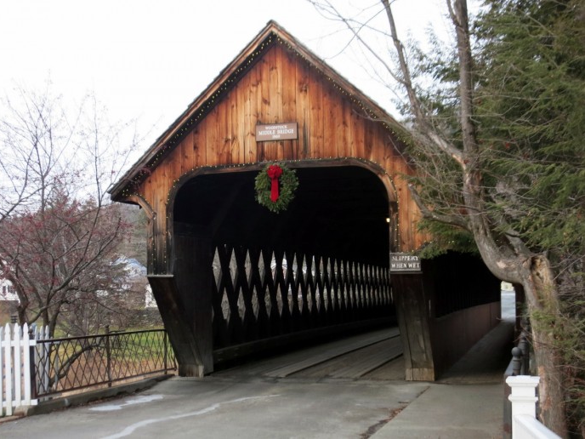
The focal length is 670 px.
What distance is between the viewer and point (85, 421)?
8.17 m

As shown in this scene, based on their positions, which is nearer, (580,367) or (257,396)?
(580,367)

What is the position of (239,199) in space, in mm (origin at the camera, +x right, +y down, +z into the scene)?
(-1062, -400, 13348)

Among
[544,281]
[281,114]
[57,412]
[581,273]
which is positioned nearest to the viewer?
[581,273]

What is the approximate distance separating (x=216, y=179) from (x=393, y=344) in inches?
345

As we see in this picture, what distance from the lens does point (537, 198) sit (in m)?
5.62

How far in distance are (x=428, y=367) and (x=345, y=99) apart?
453 cm

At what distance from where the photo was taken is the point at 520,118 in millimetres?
5341

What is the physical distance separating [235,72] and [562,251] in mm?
6794

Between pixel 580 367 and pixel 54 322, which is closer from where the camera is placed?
pixel 580 367

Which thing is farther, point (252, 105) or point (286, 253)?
point (286, 253)

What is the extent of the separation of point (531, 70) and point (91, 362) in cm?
1318

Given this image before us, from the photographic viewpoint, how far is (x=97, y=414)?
28.4ft

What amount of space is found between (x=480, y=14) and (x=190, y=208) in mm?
6615

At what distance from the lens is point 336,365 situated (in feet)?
44.9

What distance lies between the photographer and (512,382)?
4.24m

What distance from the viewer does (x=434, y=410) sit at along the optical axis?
27.2ft

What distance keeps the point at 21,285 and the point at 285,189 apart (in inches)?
169

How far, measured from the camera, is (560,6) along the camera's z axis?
5.87 meters

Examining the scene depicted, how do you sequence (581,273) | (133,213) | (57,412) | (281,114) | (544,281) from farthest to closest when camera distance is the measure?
1. (133,213)
2. (281,114)
3. (57,412)
4. (544,281)
5. (581,273)

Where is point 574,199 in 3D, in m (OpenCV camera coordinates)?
(2.11, -0.15, 4.98)

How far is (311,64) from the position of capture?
10335mm

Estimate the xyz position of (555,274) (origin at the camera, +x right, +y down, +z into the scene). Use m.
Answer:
(2.33, 0.49, 5.91)
